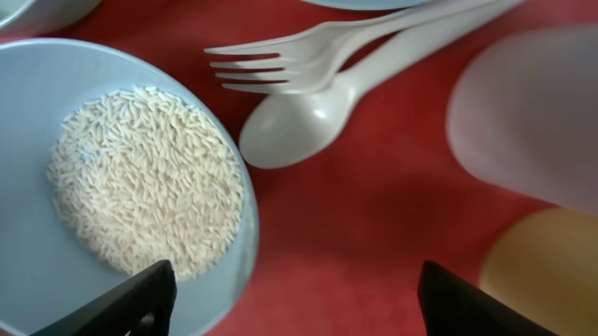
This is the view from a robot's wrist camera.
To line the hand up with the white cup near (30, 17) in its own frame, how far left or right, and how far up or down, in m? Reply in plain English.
To line the gripper up with the white cup near (30, 17) in its own frame, it should move 0.084 m to the left and 0.073 m up.
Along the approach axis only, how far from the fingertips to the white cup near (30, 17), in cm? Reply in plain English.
Moving straight along its axis, the tool tip reaches the level of the white cup near (30, 17) after 3.6 cm.
